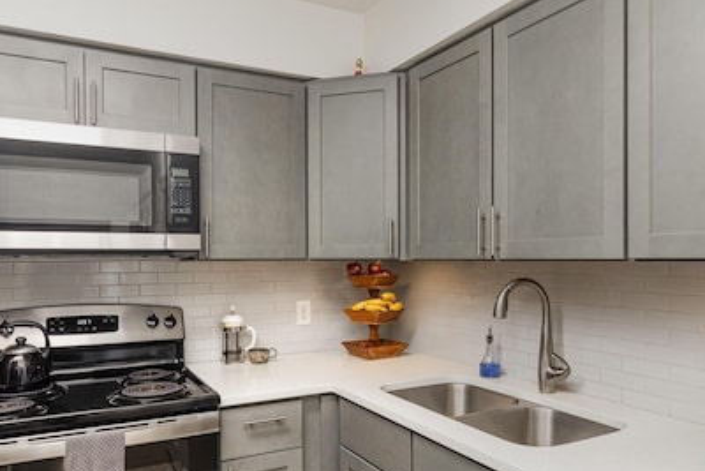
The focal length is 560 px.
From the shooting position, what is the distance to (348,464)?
203 centimetres

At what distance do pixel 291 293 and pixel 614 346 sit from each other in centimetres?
151

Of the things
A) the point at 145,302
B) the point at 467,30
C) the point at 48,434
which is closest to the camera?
the point at 48,434

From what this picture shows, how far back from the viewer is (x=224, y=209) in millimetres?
2299

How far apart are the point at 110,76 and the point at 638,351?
2089mm

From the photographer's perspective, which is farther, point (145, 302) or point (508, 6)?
point (145, 302)

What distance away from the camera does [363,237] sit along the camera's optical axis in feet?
7.87

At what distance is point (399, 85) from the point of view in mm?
2399

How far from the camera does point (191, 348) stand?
2.51m

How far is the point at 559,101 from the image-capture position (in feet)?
5.40

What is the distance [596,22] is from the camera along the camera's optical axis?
1.55 meters

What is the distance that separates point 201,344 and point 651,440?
1.83 meters

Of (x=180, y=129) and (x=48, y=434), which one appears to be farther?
(x=180, y=129)

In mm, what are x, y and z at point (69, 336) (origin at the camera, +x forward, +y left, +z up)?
(2201, 1125, -401)

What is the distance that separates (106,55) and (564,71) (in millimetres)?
1618

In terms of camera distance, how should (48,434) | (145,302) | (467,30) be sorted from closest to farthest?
(48,434), (467,30), (145,302)

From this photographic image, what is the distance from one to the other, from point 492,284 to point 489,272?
0.19 feet

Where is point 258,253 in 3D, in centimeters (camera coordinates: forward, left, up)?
(236, 40, -8)

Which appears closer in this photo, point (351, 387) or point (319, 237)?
point (351, 387)

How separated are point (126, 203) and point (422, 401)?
1338 mm

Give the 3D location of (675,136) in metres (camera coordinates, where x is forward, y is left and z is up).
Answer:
(1.34, -0.77, 0.23)

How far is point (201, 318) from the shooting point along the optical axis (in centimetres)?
254

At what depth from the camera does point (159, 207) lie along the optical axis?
210 centimetres
